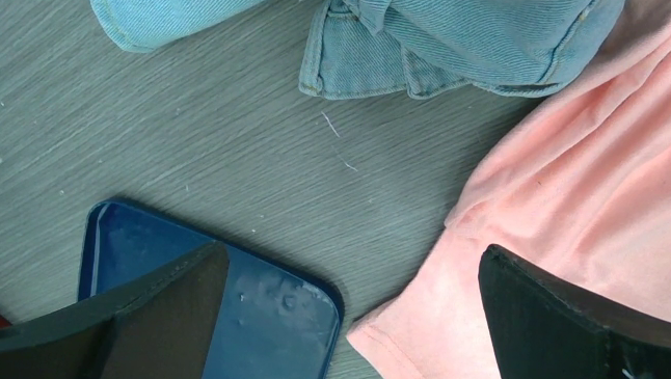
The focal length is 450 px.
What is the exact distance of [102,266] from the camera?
32.9 centimetres

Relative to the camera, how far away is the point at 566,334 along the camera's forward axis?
8.5 cm

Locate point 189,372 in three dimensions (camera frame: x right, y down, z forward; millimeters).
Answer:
(-39, 49, 120)

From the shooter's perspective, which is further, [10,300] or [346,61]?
[10,300]

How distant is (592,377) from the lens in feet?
0.248

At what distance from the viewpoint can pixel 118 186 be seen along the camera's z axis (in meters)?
0.308

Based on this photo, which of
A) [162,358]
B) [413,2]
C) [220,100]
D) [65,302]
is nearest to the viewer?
[162,358]

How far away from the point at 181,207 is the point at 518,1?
235mm

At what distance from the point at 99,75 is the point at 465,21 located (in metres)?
0.235

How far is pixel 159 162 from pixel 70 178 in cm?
7.6

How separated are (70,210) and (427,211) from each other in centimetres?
25.3

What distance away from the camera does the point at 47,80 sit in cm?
30.2

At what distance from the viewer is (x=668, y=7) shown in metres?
0.169

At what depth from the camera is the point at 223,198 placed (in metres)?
0.287

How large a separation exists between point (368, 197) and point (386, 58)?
82 millimetres

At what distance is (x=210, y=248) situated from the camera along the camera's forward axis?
140 mm

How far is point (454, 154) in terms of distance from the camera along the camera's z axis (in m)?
0.237

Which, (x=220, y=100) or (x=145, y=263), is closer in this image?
(x=220, y=100)

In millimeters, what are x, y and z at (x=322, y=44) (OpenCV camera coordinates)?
(-6, -68, 212)

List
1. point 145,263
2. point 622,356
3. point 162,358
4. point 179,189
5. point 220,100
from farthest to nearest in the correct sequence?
point 145,263
point 179,189
point 220,100
point 162,358
point 622,356

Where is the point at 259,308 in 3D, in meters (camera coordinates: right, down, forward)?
(-0.050, 0.079, 0.298)

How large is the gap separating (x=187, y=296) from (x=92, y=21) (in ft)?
0.771

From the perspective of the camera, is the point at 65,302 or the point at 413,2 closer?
the point at 413,2
